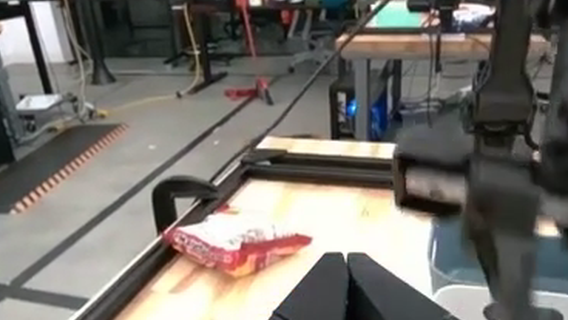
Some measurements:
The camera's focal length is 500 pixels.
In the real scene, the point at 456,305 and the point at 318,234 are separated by 0.9 feet, point to point.
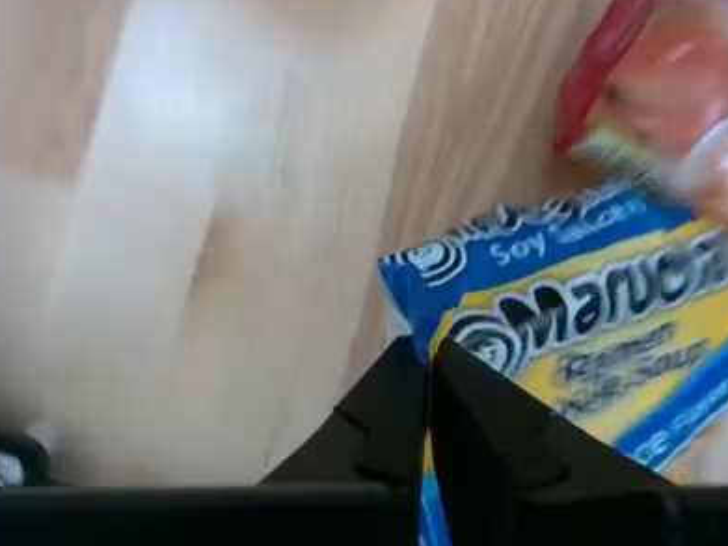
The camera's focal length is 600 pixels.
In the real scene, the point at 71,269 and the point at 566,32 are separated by 0.6 feet, point to point.
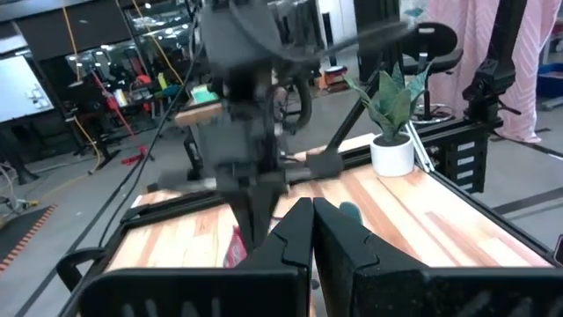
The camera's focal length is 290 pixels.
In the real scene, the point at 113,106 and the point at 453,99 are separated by 12.9 feet, point to point.
